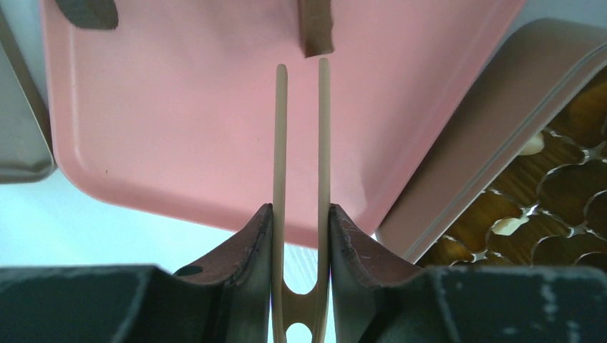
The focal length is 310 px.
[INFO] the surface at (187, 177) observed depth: 21.5 centimetres.
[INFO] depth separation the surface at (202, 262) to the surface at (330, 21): 8.4 centimetres.
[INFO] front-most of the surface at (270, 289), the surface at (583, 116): The surface at (270, 289).
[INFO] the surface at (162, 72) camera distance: 17.4 centimetres.
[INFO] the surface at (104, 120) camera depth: 18.8 centimetres.
